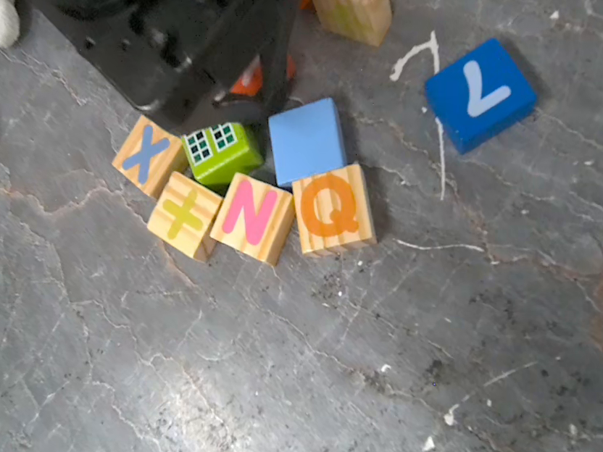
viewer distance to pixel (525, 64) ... 205 millimetres
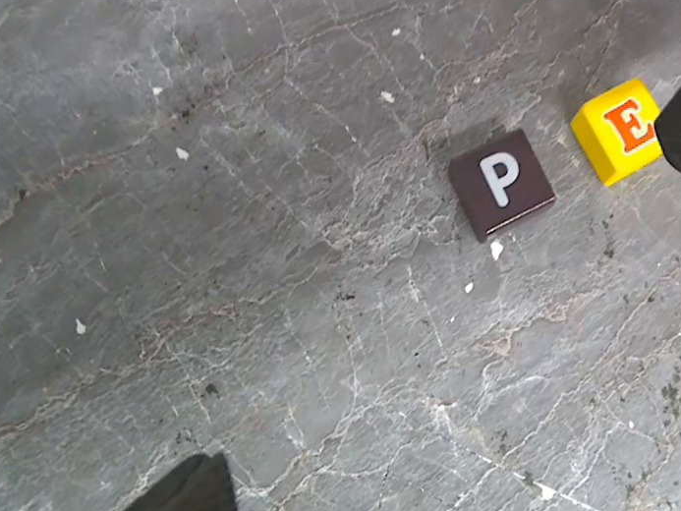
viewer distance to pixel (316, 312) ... 243 millimetres
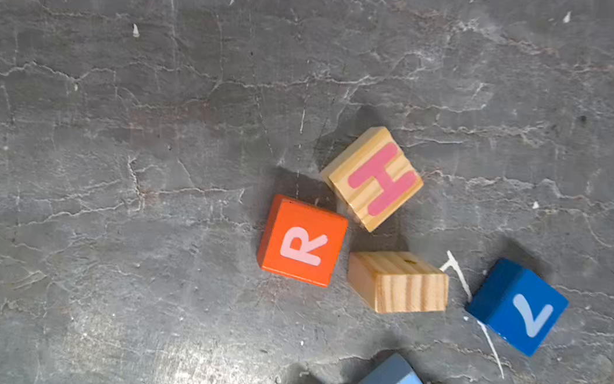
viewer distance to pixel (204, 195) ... 164 millimetres
